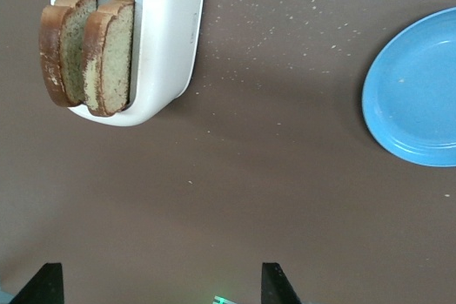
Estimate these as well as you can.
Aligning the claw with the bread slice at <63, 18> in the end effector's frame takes 0.095 m to the left and 0.157 m up.
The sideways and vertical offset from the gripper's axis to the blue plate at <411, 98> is 0.302 m to the right and 0.094 m up.
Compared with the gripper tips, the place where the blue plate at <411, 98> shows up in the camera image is higher.
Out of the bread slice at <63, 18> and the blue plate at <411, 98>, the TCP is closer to the bread slice.
